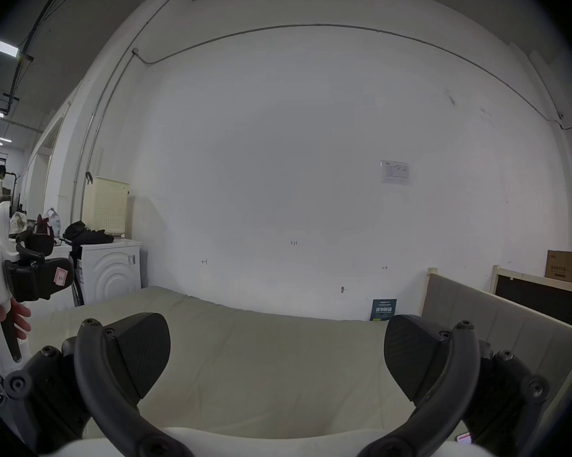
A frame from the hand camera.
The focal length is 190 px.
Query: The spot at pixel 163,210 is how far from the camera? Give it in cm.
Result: 140.6 cm
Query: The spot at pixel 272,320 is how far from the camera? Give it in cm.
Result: 106.1 cm
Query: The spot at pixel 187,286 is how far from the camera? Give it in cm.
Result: 134.4 cm
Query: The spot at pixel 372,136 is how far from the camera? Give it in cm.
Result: 116.3 cm
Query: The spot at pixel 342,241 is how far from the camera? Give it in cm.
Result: 118.7 cm
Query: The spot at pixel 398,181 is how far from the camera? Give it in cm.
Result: 113.4 cm
